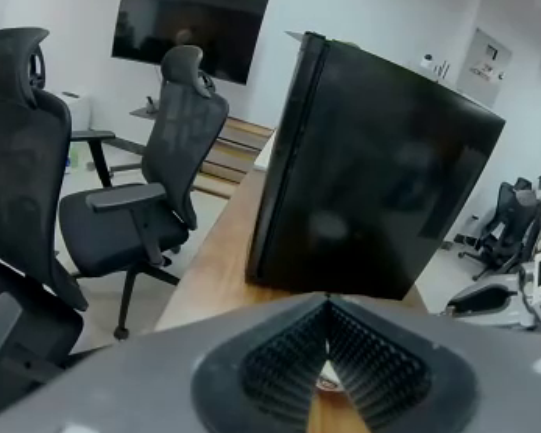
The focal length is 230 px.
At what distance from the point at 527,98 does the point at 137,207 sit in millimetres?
3108

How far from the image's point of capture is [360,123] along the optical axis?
1.015 feet

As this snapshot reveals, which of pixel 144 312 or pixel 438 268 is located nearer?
pixel 144 312

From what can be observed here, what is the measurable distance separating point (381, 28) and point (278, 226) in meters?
1.956

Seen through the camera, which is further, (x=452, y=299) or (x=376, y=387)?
(x=452, y=299)

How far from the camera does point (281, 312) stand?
0.095m

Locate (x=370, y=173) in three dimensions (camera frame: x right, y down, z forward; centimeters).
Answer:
(15.9, -6.7, 34.9)

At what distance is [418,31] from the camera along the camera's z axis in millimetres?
1310

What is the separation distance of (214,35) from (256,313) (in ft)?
6.079

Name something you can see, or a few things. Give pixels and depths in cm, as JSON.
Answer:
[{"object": "dark screen", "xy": [189, 27], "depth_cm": 135.1}]

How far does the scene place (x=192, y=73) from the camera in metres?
0.755

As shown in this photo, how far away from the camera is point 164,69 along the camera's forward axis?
2.913ft

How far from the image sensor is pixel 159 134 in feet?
3.439

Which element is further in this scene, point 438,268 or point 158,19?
point 438,268

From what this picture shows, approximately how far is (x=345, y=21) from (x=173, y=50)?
141.0 cm

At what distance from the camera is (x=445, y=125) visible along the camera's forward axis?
0.941ft

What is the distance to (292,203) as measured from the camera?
39.7 centimetres

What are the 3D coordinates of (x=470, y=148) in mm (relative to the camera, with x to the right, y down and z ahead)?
(335, -108, 299)
